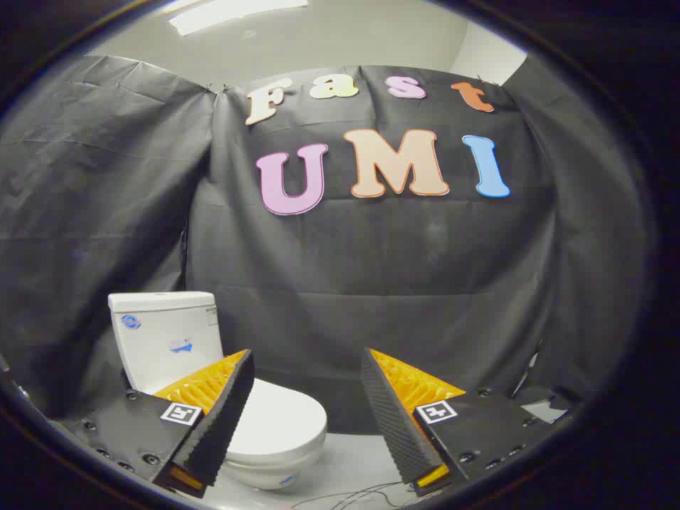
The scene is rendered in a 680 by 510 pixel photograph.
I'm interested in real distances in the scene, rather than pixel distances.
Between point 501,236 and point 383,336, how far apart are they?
58.9cm

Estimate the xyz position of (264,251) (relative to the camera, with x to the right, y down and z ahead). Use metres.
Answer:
(-0.282, -0.018, 0.838)

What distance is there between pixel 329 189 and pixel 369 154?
21.1 centimetres

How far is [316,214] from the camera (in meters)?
0.804

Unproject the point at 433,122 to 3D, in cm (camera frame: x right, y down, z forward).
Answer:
(39.2, -60.2, 72.7)

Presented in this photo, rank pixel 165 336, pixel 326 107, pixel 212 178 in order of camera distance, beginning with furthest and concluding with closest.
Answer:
pixel 212 178 > pixel 326 107 > pixel 165 336

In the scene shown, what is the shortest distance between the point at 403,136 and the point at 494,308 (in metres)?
0.785

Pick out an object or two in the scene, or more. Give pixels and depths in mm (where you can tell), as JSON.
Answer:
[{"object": "pale floor", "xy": [350, 465]}, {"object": "white toilet", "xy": [273, 454]}, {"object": "cloth wall", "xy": [392, 284], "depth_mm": 748}]

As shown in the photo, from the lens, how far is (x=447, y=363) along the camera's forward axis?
68.7 centimetres

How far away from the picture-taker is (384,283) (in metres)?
0.752

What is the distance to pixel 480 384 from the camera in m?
0.647

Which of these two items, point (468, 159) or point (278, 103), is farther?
point (278, 103)

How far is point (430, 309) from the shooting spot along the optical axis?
2.363ft

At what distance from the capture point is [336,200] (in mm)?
788

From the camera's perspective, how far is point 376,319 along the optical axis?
746mm

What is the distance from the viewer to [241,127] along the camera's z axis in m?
0.884

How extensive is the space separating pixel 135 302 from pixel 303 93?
112.8cm

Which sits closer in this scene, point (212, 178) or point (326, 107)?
point (326, 107)
